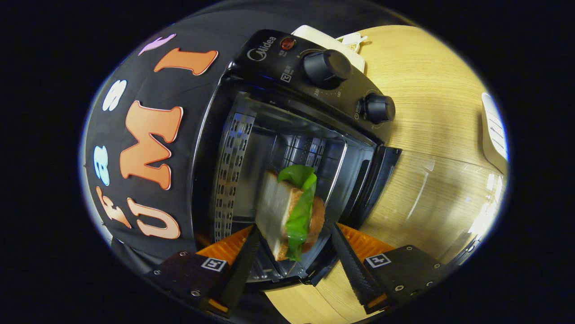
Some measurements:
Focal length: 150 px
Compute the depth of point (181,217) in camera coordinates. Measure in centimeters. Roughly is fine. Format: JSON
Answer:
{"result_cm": 49}
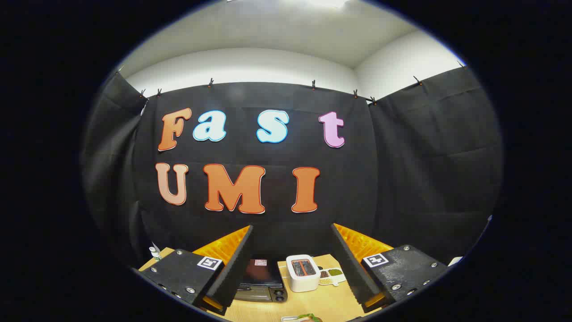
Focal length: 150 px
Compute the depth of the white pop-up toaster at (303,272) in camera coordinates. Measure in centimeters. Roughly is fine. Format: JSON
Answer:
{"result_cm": 42}
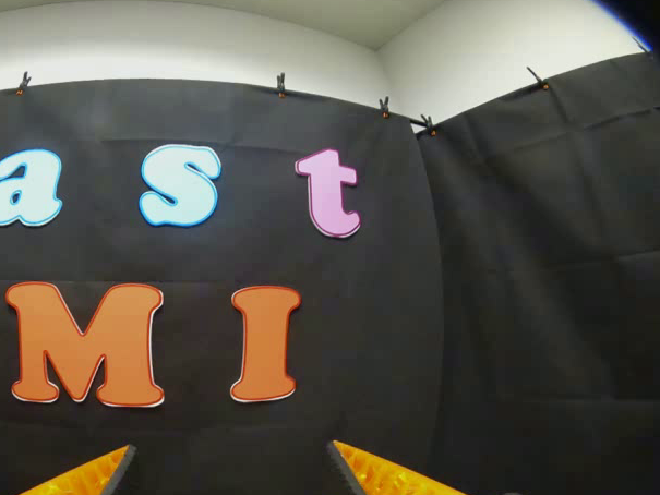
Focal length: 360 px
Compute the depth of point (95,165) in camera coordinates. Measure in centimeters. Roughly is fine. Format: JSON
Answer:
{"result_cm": 68}
